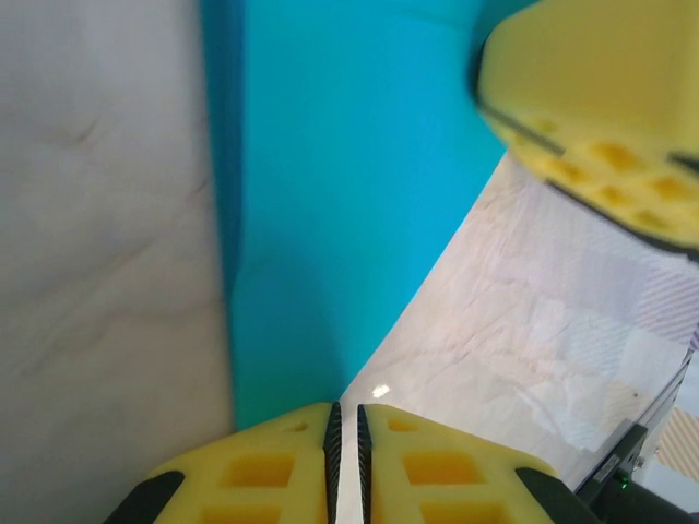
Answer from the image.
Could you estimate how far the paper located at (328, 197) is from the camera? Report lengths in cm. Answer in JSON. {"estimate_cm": 7.5}
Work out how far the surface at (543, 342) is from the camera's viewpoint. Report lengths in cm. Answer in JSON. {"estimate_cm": 16.8}
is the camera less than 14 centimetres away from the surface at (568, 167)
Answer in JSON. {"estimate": true}
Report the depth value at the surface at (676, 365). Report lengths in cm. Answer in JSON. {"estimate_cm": 47.1}
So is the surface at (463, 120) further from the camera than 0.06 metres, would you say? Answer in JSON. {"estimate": true}
